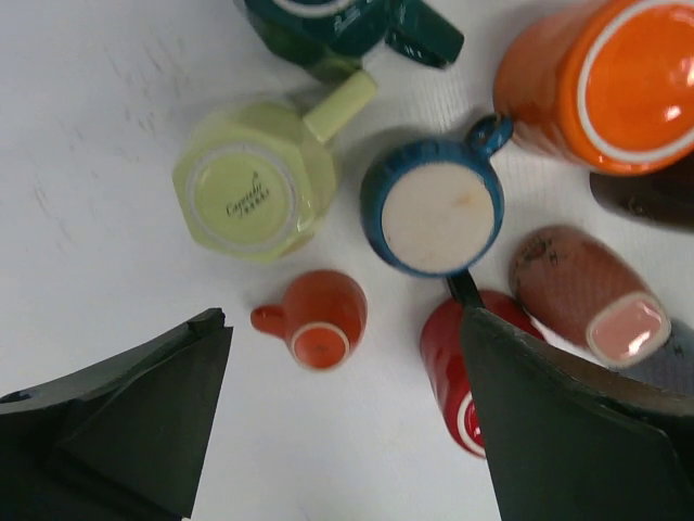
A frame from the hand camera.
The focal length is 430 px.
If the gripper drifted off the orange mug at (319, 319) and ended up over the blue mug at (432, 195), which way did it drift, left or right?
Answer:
right
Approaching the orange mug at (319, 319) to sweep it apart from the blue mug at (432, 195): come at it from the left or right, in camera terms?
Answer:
right
